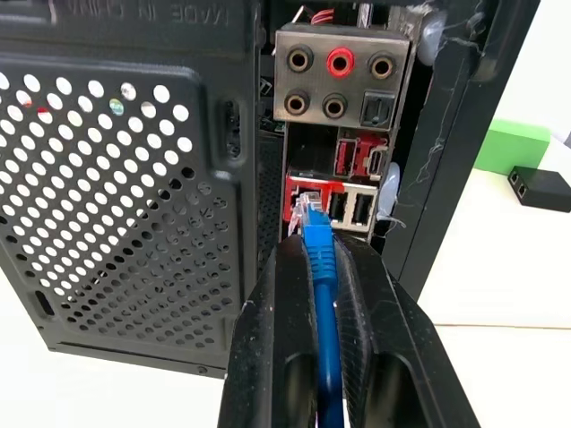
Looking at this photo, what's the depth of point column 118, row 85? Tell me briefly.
The depth is 4 in.
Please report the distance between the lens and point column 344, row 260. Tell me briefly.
I'd say 3 in.
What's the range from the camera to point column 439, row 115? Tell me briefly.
That's 4 in.
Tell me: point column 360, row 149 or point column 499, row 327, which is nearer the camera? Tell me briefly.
Point column 360, row 149 is nearer the lens.
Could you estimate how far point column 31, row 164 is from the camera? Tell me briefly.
Around 5 in.
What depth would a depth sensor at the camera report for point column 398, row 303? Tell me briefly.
The camera is 3 in from point column 398, row 303.
